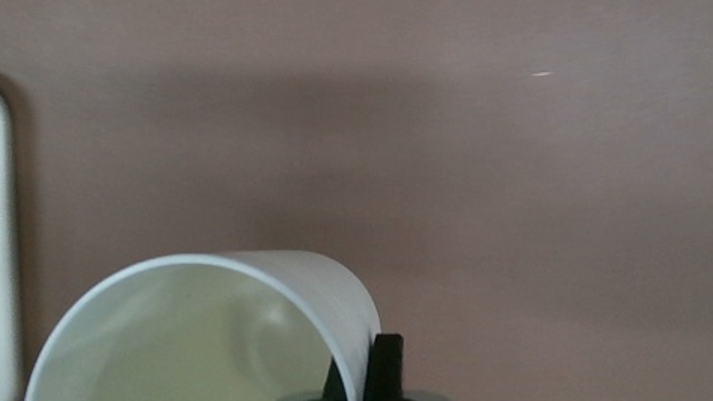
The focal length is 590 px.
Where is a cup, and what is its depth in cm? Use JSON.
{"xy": [184, 338], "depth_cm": 18.3}
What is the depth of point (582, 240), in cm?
32.1
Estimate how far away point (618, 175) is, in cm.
31.6
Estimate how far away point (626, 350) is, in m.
0.33
